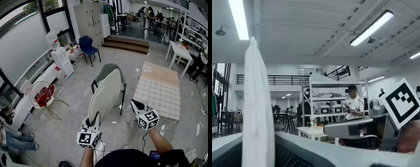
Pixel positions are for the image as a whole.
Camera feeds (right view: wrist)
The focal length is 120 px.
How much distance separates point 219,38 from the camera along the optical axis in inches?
80.58

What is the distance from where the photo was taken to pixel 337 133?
0.843ft

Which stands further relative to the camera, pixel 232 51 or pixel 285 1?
pixel 232 51

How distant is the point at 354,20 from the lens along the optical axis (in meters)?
2.482

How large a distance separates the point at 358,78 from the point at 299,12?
340.9 centimetres

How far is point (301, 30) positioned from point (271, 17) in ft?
2.623

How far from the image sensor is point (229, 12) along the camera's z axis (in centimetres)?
151.7

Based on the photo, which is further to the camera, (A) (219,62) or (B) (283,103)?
(B) (283,103)

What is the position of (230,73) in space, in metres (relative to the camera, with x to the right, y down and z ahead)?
(-3.172, -0.348, 3.721)

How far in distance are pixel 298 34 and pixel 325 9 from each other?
35.26 inches

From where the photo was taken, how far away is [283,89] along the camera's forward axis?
4.378 m

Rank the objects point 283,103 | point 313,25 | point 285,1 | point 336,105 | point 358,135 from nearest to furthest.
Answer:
point 358,135 → point 285,1 → point 313,25 → point 336,105 → point 283,103

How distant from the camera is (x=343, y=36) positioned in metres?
2.890

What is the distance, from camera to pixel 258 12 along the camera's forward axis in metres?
1.580

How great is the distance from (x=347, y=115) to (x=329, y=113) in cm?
67.2

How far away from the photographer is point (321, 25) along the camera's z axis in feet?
8.545

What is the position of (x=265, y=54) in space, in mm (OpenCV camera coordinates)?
(-1504, -891, 3396)
